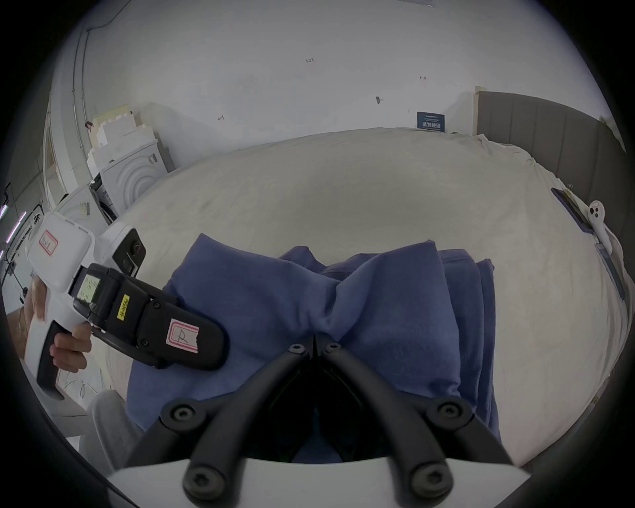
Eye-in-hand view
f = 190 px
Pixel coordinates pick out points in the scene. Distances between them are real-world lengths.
Prompt: Please determine how far apart the spot at pixel 352,377 and the spot at pixel 426,391 are. Use a full sentence.
Response: The distance separating the spot at pixel 352,377 and the spot at pixel 426,391 is roughly 5.5 centimeters.

Prompt: Calculate the distance from the spot at pixel 385,395 to the spot at pixel 287,203. Use a full sentence.
Response: The spot at pixel 385,395 and the spot at pixel 287,203 are 25.8 centimeters apart.

Prompt: Based on this photo, what's the distance between the spot at pixel 360,325 and the spot at pixel 205,339? Use a full sentence.
Response: distance from the spot at pixel 360,325 to the spot at pixel 205,339 is roughly 9.8 centimeters

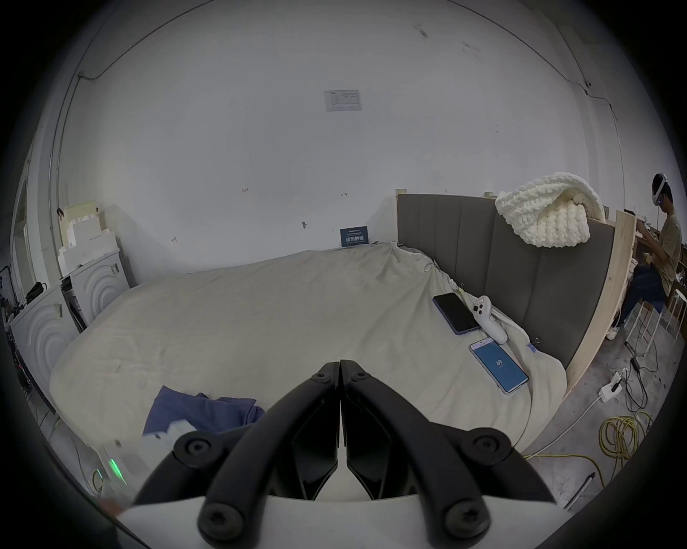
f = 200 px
Prompt: Please determine how far apart the spot at pixel 356,252 and the spot at pixel 292,417 are. Use a full sentence.
Response: The distance separating the spot at pixel 356,252 and the spot at pixel 292,417 is roughly 107.2 centimeters.

Prompt: Calculate the distance from the spot at pixel 370,124 to the spot at pixel 227,384. Use a full sentence.
Response: The spot at pixel 370,124 and the spot at pixel 227,384 are 143.8 centimeters apart.

Prompt: Based on this photo, what's the distance between the spot at pixel 304,173 and the spot at pixel 256,139? Use a full sentence.
Response: distance from the spot at pixel 304,173 to the spot at pixel 256,139 is roughly 39.2 centimeters

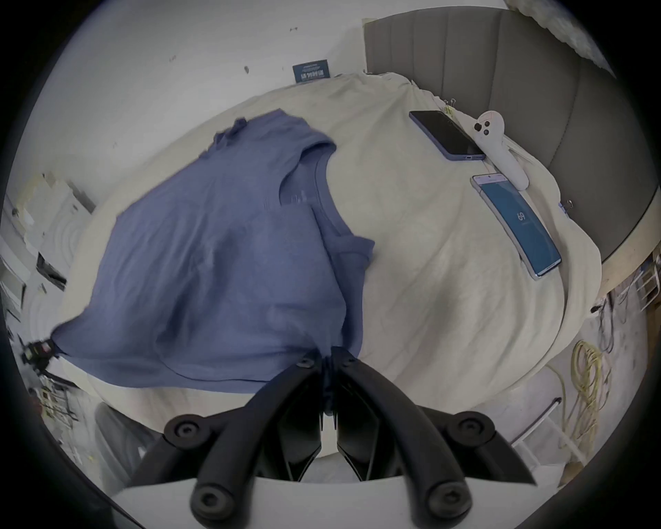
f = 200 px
Prompt: Please determine how far apart the spot at pixel 430,387 and the spot at pixel 306,235 are. Use a full sentence.
Response: The distance separating the spot at pixel 430,387 and the spot at pixel 306,235 is roughly 17.0 centimeters.

Prompt: Calculate the distance from the spot at pixel 278,120 to the spot at pixel 248,162. Use a full sentence.
Response: The spot at pixel 278,120 and the spot at pixel 248,162 are 17.0 centimeters apart.

Prompt: Based on this photo, what's the distance between the spot at pixel 238,242 and the spot at pixel 420,126? Use a full sentence.
Response: distance from the spot at pixel 238,242 to the spot at pixel 420,126 is roughly 35.3 centimeters

